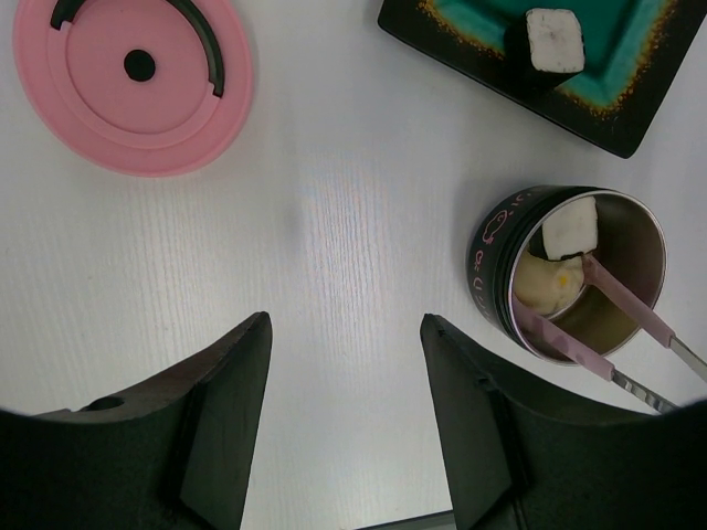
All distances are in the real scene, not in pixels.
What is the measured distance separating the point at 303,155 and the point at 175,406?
0.762ft

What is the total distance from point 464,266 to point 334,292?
0.329 ft

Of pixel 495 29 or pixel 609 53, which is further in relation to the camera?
pixel 609 53

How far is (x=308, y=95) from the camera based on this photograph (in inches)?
10.78

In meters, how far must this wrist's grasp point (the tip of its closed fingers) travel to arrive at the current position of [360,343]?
0.177

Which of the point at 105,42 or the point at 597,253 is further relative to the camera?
the point at 597,253

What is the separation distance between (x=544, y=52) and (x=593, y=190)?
0.089 m

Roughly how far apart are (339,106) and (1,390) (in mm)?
287

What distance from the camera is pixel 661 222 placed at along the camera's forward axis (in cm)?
35.3

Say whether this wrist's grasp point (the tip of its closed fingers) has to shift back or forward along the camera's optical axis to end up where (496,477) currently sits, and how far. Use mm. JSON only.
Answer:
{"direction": "back", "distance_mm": 71}

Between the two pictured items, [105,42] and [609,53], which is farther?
[609,53]

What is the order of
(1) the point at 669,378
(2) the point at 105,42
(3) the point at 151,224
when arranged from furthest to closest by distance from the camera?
(1) the point at 669,378 > (3) the point at 151,224 > (2) the point at 105,42

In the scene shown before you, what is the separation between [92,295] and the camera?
275 mm

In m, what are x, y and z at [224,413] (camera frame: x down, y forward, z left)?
(0.032, 0.095, 0.029)

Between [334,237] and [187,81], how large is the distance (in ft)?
0.427

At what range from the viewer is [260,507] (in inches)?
13.27

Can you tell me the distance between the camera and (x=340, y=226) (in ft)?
0.978

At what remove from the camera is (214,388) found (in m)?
0.089

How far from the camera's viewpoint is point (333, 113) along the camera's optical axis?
27.9 cm

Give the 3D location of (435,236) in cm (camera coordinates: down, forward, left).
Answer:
(-2.3, 31.4, -5.9)

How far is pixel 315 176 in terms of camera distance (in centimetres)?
28.6

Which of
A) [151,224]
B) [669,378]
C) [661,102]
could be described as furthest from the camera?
[669,378]

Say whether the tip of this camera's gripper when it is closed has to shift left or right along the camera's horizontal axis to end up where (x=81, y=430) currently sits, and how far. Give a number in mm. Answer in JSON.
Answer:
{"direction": "left", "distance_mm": 27}

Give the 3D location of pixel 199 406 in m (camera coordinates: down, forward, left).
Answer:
(0.026, 0.079, 0.029)

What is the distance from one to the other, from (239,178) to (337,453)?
22.3cm

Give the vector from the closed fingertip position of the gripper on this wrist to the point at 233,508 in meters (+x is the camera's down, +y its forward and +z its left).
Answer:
(0.039, -0.046, 0.028)

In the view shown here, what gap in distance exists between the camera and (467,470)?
0.097m
